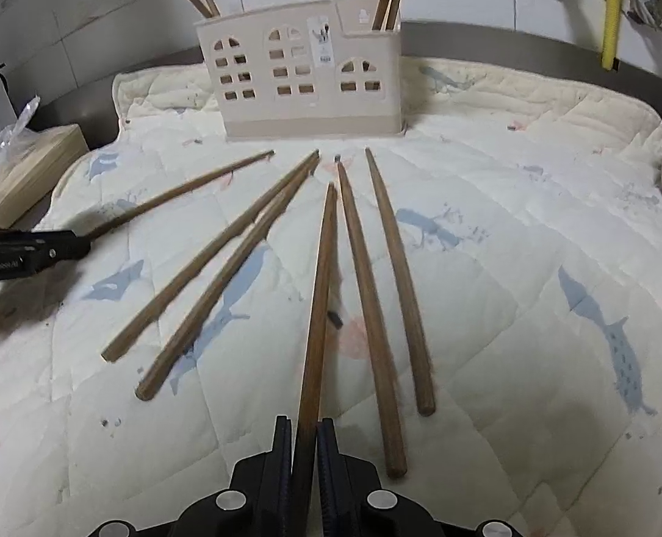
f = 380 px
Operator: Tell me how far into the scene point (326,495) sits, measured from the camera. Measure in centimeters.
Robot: 8.1 centimetres
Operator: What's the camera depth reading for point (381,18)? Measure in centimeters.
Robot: 27.2 centimetres
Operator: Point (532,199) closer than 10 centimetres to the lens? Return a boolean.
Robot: False
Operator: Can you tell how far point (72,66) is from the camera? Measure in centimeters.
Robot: 46.1 centimetres
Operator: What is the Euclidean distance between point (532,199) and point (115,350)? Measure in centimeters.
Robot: 29.0 centimetres
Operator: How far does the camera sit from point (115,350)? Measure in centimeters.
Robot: 17.1 centimetres
